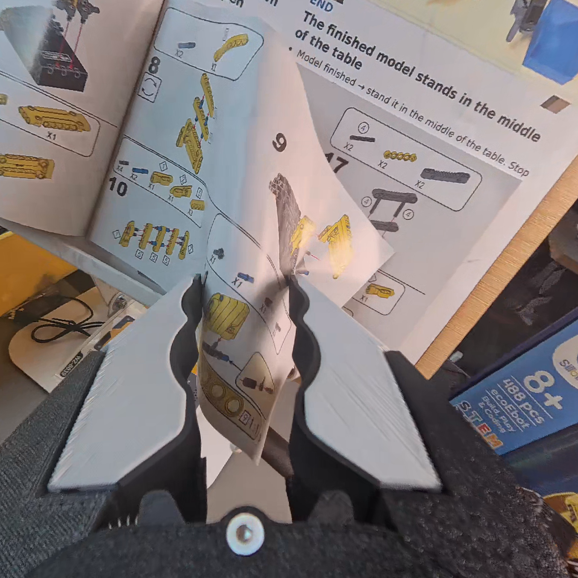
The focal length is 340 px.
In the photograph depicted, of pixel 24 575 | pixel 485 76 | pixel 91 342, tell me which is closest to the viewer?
pixel 24 575

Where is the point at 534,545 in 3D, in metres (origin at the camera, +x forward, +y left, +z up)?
(0.057, -0.038, -0.041)

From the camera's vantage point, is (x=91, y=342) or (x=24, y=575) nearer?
(x=24, y=575)

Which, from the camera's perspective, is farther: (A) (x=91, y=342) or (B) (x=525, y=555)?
(A) (x=91, y=342)

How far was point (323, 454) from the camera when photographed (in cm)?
6.7

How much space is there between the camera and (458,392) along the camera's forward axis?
14.21 inches

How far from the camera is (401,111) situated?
0.536 feet

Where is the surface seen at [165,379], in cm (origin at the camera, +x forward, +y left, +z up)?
(7.9, 3.0, -2.2)

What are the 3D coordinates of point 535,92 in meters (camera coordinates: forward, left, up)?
(0.165, -0.101, 0.081)

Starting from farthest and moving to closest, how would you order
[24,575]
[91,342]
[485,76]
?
[91,342] > [485,76] > [24,575]

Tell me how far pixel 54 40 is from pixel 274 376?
0.180m

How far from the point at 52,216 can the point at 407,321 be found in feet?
0.636

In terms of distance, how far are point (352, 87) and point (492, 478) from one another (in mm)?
158

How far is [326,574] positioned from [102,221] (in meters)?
0.197

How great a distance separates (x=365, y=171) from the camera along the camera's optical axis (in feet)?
0.569

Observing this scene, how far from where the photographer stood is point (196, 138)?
173 mm

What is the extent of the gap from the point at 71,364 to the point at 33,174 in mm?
195

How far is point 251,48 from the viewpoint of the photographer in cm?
13.4

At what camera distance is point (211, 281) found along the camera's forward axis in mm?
130

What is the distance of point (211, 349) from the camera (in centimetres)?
13.4

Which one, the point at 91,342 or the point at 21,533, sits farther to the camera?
the point at 91,342

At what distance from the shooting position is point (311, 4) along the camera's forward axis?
0.534 ft

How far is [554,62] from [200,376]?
0.639 feet
